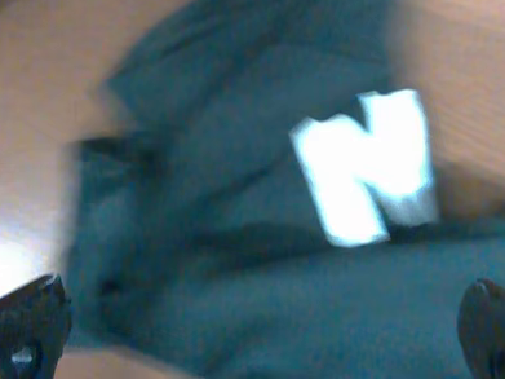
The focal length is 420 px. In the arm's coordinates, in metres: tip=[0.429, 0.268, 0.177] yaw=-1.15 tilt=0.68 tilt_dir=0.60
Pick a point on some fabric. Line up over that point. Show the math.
Fabric: at (213, 282)
Where the gripper would land: (304, 266)
Error right in the picture ~ -0.055 m
Error up in the picture ~ -0.010 m
Picture right, in the arm's axes = (cos(yaw), sin(yaw)) = (cos(-1.15), sin(-1.15)) = (0.408, -0.913)
Picture up, in the arm's axes = (-sin(yaw), cos(yaw)) = (0.913, 0.408)
Move = error right * picture right + error up * picture up = -0.055 * (0.408, -0.913) + (-0.010) * (0.913, 0.408) = (-0.032, 0.046) m
Goal = tip + move = (0.429, 0.268) + (-0.032, 0.046) = (0.397, 0.314) m
Distance to move = sqrt((-0.032)**2 + 0.046**2) = 0.056 m
Lined up before moving (within 0.02 m)? 0.056 >= 0.02, so no
